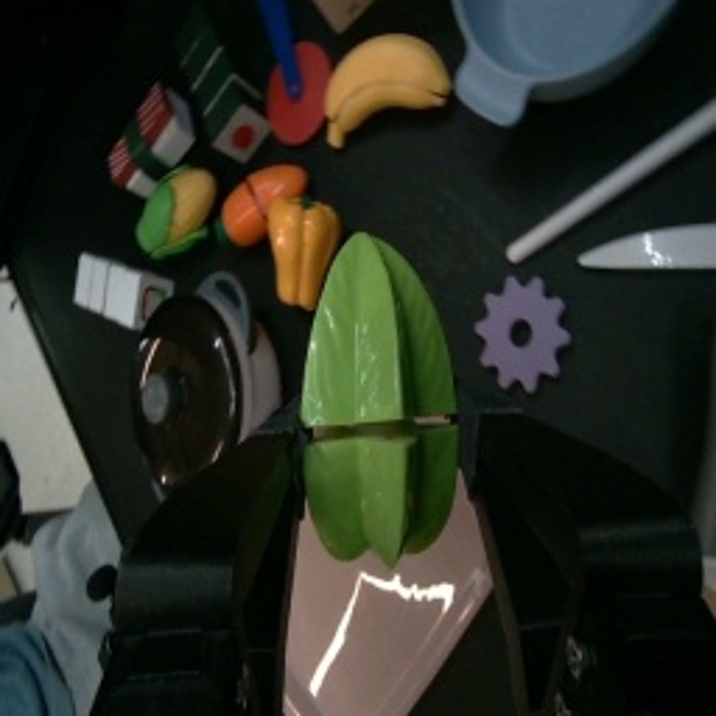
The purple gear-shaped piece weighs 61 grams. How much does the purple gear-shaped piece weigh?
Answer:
The purple gear-shaped piece weighs 61 grams.
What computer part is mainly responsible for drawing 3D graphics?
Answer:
The graphics card (GPU)
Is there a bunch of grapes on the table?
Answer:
No, there are no grapes in view.
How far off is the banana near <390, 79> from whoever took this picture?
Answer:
~292 millimeters
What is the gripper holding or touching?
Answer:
A green ridged toy starfruit
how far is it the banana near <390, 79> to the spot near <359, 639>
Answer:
~295 millimeters
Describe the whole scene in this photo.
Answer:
A dark tabletop is covered with toy food and kitchen items, seen from above a black gripper. Toy produce, small boxes, a lidded pot and a pale blue dish are spread around. A purple gear-shaped piece and a white blade lie on the right side.
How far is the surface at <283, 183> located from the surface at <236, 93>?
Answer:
~65 millimeters
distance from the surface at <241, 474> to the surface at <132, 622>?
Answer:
~30 millimeters
